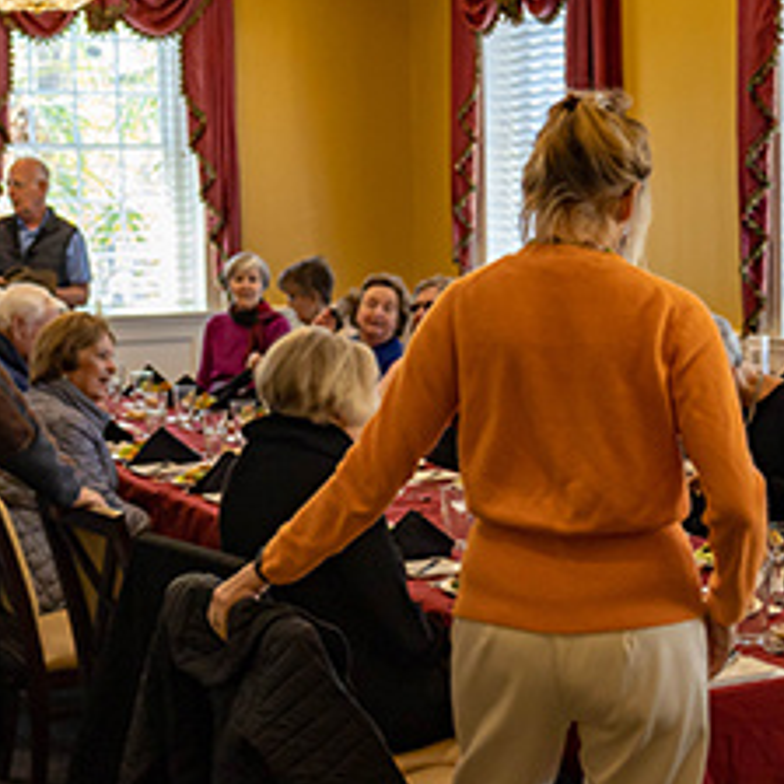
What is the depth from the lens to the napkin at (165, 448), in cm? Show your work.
Opposite edges: (130, 459), (201, 459)
Actual span across the view ≈ 22.6 cm
Apparent span = 201 - 130 = 71 px
Focal length ≈ 1770 px
Depth = focal length · actual span / apparent span = 1770 · 22.6 / 71 = 563.4 cm
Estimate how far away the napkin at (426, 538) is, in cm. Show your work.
Opposite edges: (393, 540), (453, 540)
Actual span across the view ≈ 13.6 cm
Apparent span = 453 - 393 = 60 px
Depth = focal length · actual span / apparent span = 1770 · 13.6 / 60 = 401.2 cm
